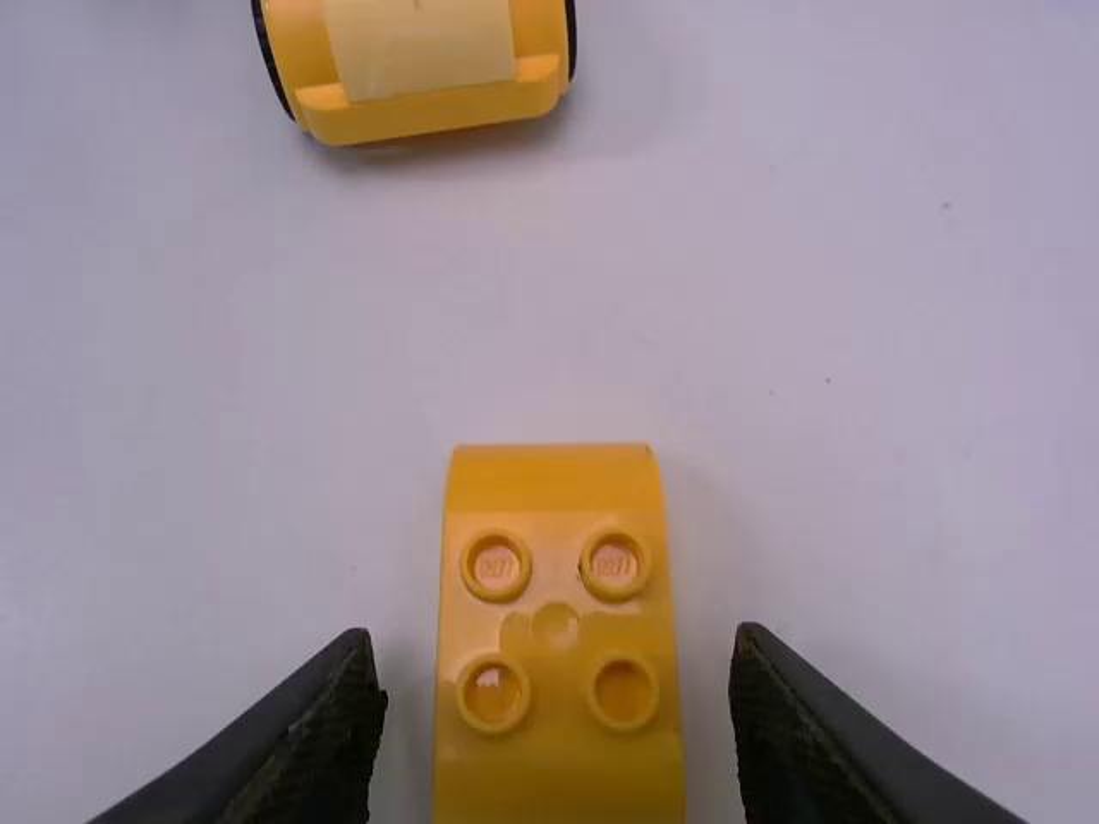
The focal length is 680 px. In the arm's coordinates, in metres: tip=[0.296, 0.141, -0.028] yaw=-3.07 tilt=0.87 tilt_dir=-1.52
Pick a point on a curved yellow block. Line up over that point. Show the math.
Curved yellow block: at (558, 625)
Spot straight below the gripper: (556, 666)
Gap right in the image ≈ 0.000 m
Gap up in the image ≈ 0.004 m
Image right, in the arm's axes = (cos(yaw), sin(yaw)) = (cos(-3.07), sin(-3.07)) = (-0.997, -0.072)
Image up, in the arm's axes = (-sin(yaw), cos(yaw)) = (0.072, -0.997)
Move = gap right × image right + gap up × image up = 0.000 × (-0.997, -0.072) + 0.004 × (0.072, -0.997) = (0.000, -0.004) m
Goal = tip + move = (0.296, 0.141) + (0.000, -0.004) = (0.296, 0.137) m
Distance to move = √(0.000² + (-0.004)²) = 0.004 m
Lined up before the move (within 0.02 m)? 0.004 < 0.02, so yes
